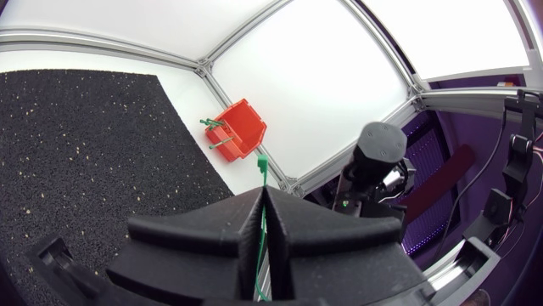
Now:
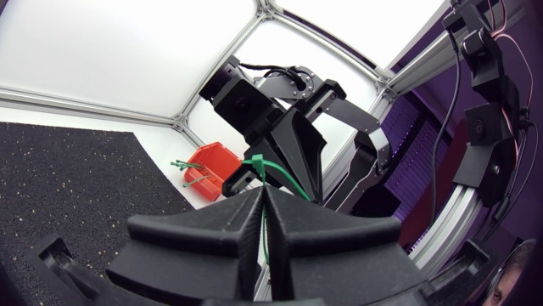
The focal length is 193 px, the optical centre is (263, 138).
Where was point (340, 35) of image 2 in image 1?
[393, 31]
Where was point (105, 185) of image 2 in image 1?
[127, 146]
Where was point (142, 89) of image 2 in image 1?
[173, 28]
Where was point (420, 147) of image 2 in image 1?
[419, 150]
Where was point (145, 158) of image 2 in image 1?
[169, 109]
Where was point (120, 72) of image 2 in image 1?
[153, 7]
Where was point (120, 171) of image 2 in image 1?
[143, 125]
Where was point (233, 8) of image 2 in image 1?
out of view
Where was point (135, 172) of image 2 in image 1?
[158, 126]
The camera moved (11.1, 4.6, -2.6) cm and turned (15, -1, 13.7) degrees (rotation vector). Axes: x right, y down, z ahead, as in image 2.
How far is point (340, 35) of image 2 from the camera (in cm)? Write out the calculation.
Same point in image 1: (393, 31)
Lens distortion: too large to triangulate
Estimated depth ≈ 68.2 cm
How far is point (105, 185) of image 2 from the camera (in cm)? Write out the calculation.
Same point in image 1: (127, 146)
Lens distortion: too large to triangulate
Estimated depth ≈ 30.2 cm
